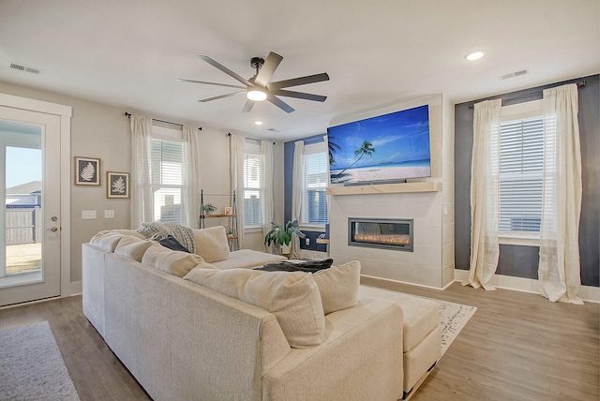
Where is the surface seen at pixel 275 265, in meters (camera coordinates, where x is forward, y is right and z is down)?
(2.10, -0.18, 0.47)

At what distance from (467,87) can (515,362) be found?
3187mm

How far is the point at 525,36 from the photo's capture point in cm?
260

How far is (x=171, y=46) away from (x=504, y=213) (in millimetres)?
4579

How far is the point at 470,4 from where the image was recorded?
2.18 metres

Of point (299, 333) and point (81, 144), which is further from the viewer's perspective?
point (81, 144)

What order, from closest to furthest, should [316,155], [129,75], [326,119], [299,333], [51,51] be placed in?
[299,333], [51,51], [129,75], [326,119], [316,155]

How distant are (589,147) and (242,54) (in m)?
4.16

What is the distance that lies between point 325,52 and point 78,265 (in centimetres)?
425

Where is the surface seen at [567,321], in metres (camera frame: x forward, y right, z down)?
(2.95, 2.69, 1.22)

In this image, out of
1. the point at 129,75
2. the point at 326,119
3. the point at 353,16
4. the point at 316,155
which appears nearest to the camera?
the point at 353,16

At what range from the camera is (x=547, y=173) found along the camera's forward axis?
367 cm

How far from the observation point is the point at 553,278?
3631 mm

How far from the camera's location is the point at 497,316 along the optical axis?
10.2ft

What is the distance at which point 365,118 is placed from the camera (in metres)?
4.79

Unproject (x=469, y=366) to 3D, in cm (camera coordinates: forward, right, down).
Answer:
(219, 127, 124)

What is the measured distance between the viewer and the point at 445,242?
418 centimetres

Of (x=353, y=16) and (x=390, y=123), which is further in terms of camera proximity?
(x=390, y=123)

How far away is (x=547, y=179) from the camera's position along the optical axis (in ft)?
12.0

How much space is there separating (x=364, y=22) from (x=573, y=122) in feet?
9.89

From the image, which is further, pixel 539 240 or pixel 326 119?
pixel 326 119

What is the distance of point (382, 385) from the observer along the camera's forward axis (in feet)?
5.02

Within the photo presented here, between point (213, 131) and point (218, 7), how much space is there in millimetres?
3586
